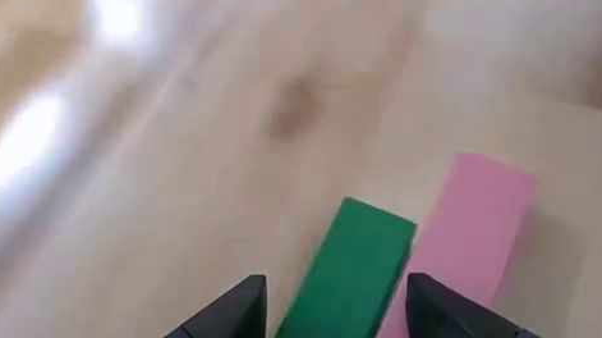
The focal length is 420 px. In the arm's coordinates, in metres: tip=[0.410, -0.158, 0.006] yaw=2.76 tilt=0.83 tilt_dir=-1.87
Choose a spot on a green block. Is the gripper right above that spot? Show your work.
Green block: at (331, 315)
Going straight down, the gripper lands at: (341, 301)
Offset right in the image ≈ -0.003 m
Offset up in the image ≈ -0.003 m
Image right, in the arm's axes = (cos(yaw), sin(yaw)) = (cos(2.76), sin(2.76)) = (-0.928, 0.372)
Image up, in the arm's axes = (-sin(yaw), cos(yaw)) = (-0.372, -0.928)
Move = offset right * image right + offset up * image up = -0.003 * (-0.928, 0.372) + (-0.003) * (-0.372, -0.928) = (0.004, 0.002) m
Goal = tip + move = (0.410, -0.158) + (0.004, 0.002) = (0.414, -0.156) m
Length of the move = sqrt(0.004^2 + 0.002^2) = 0.004 m
Lined up (within 0.02 m)? 0.004 < 0.02, so yes
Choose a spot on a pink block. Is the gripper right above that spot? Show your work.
Pink block: at (453, 274)
Going straight down, the gripper lands at: (341, 301)
Offset right in the image ≈ 0.029 m
Offset up in the image ≈ 0.005 m
Image right, in the arm's axes = (cos(yaw), sin(yaw)) = (cos(2.76), sin(2.76)) = (-0.928, 0.372)
Image up, in the arm's axes = (-sin(yaw), cos(yaw)) = (-0.372, -0.928)
Move = offset right * image right + offset up * image up = 0.029 * (-0.928, 0.372) + 0.005 * (-0.372, -0.928) = (-0.029, 0.006) m
Goal = tip + move = (0.410, -0.158) + (-0.029, 0.006) = (0.381, -0.152) m
Length of the move = sqrt((-0.029)^2 + 0.006^2) = 0.030 m
Lined up (within 0.02 m)? 0.030 >= 0.02, so no
